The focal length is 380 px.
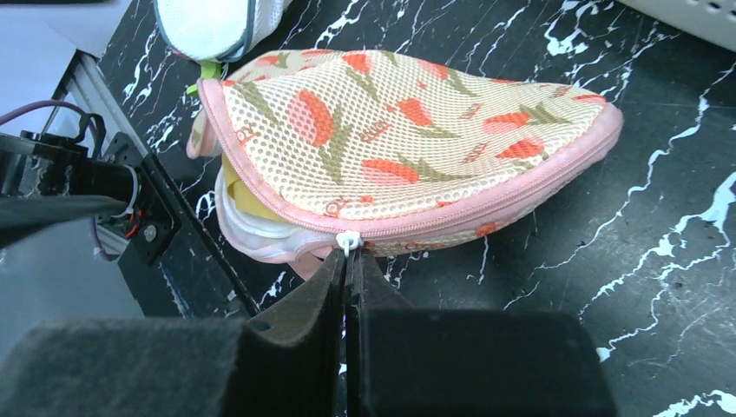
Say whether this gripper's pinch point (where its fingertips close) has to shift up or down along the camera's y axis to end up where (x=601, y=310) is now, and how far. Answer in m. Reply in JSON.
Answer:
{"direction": "down", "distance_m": 0.040}

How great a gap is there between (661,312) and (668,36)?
0.534 ft

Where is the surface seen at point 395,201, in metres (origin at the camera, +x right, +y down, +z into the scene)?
(0.010, -0.004, 0.139)

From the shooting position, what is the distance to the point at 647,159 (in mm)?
219

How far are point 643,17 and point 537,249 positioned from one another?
6.21 inches

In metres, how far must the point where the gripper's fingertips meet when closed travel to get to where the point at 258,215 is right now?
0.04

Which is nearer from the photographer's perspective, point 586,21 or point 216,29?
point 586,21

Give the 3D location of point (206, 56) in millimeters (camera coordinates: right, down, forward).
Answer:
(-171, -164, 393)

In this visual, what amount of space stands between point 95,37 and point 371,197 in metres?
0.67

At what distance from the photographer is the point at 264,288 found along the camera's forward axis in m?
0.34

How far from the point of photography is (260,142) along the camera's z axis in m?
0.16

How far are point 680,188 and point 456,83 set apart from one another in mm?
139

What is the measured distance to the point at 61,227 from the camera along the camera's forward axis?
0.56 meters

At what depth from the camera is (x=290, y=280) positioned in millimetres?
331

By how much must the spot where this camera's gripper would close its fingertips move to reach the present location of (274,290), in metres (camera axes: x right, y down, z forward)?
(-0.076, 0.053, 0.189)

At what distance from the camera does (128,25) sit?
1.799 feet

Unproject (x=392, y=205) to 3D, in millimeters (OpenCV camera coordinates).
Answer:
(9, -3, 138)

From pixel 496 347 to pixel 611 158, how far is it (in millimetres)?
244

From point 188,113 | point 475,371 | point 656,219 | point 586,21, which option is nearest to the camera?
point 475,371

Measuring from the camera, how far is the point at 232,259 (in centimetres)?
37.0

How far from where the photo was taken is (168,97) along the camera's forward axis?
0.47 meters

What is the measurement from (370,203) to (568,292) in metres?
0.16

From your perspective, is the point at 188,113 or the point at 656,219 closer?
the point at 656,219

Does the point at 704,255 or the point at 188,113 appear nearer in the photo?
the point at 704,255

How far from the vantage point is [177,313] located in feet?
1.30

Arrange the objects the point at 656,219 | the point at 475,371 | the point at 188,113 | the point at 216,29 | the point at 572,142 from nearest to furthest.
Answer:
1. the point at 475,371
2. the point at 572,142
3. the point at 656,219
4. the point at 216,29
5. the point at 188,113

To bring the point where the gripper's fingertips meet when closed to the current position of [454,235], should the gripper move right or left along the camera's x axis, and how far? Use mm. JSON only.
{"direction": "right", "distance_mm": 40}
